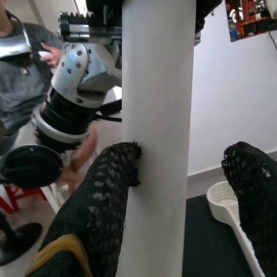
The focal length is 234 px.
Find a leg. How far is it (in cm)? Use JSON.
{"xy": [159, 144], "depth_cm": 10.6}
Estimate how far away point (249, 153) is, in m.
0.083
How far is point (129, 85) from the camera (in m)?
0.111
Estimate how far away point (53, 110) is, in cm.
25.0
